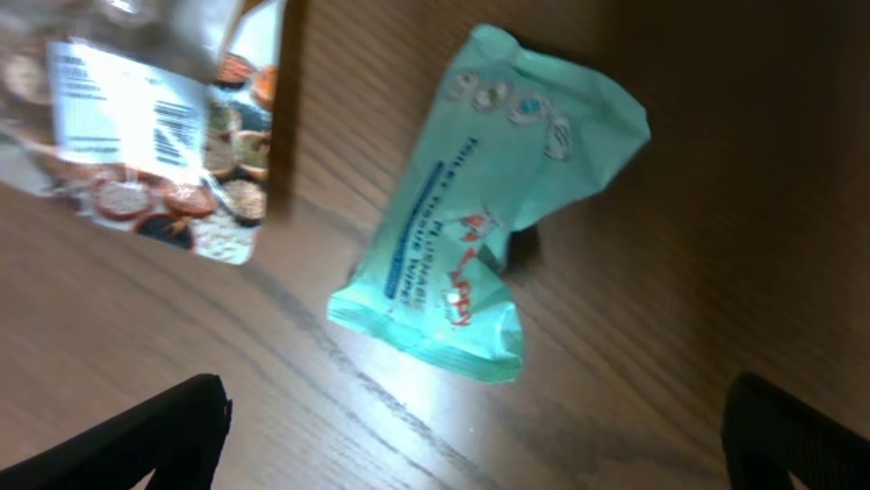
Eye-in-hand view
For the small teal packet @ x=536, y=128, give the up-or-down offset from the gripper's boresight in the wrist image.
(a) 2 in down
(b) 2 in up
-> (b) 2 in up
How far does the camera sit from the small teal packet @ x=536, y=128?
(a) 24 in
(b) 2 in
(c) 5 in
(d) 11 in
-> (c) 5 in
Left of the end effector or right of it, where's the small teal packet @ x=536, y=128?
(a) left
(b) right
-> (b) right
